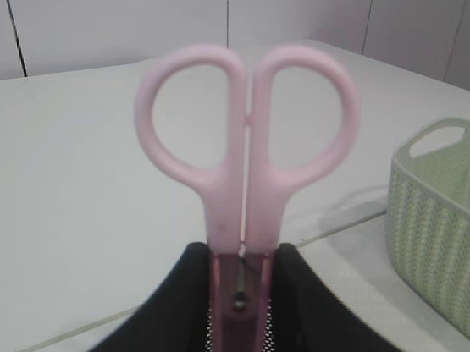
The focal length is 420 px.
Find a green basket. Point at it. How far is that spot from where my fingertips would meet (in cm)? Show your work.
Where the fingertips would meet: pixel (241, 272), depth ≈ 12.0 cm
Green basket: pixel (468, 252), depth ≈ 24.1 cm
Ahead = object depth − fingertip depth = 24.1 − 12.0 = 12.1 cm
Right of the fingertips ≈ 13.2 cm
Down from the fingertips ≈ 2.0 cm
Total distance = √(ahead² + right² + down²) = √(12.1² + 13.2² + 2.0²) = 18.0 cm
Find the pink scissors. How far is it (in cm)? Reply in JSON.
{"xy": [241, 267], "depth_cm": 11.1}
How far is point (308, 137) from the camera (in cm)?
53.2
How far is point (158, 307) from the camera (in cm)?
8.4
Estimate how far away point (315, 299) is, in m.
0.087
